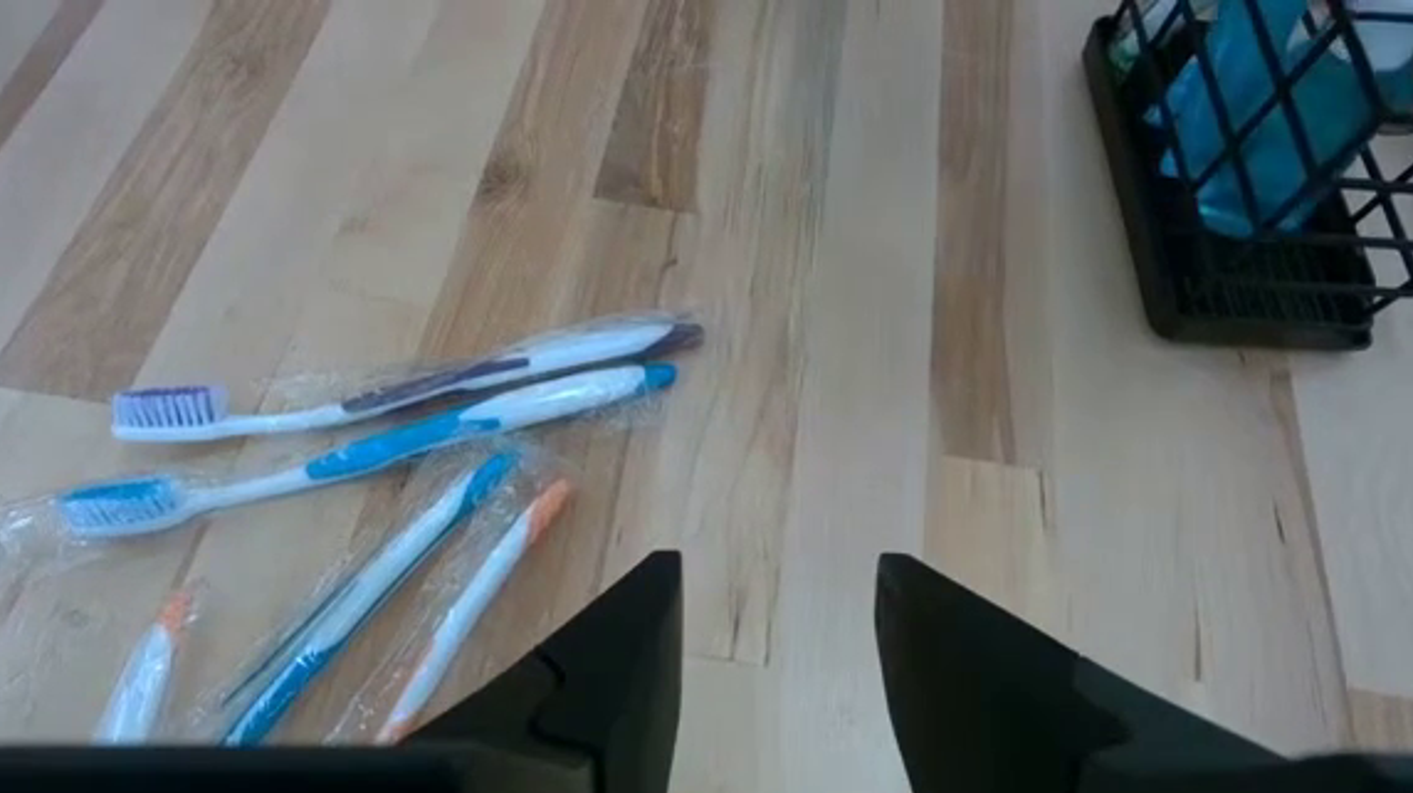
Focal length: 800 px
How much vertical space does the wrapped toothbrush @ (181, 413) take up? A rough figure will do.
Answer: 0.02 metres
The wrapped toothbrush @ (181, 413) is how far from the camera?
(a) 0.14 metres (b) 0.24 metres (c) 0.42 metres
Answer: (b) 0.24 metres
